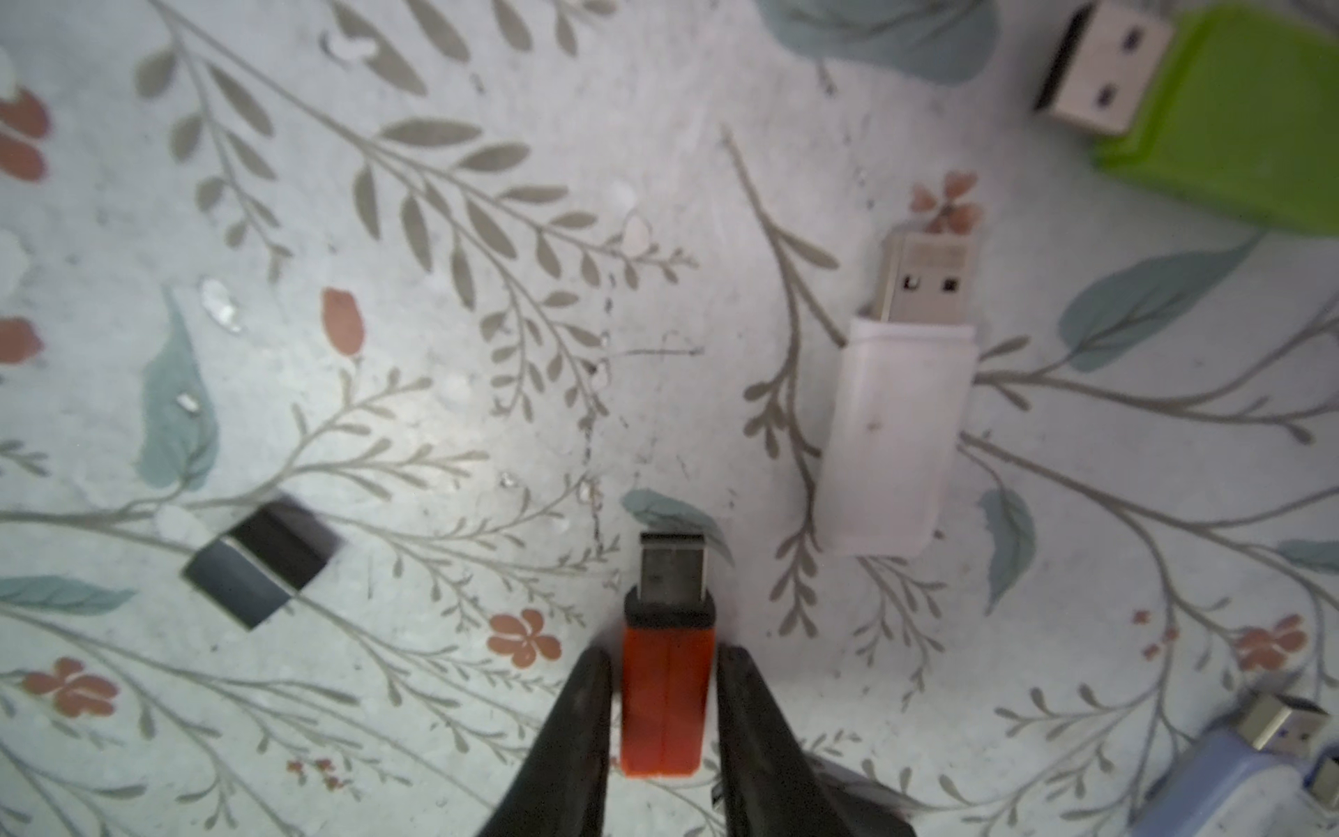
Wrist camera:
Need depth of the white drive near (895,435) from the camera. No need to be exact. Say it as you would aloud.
seven centimetres
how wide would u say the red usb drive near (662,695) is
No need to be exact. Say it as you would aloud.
two centimetres
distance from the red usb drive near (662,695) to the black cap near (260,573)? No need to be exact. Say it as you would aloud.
seven centimetres
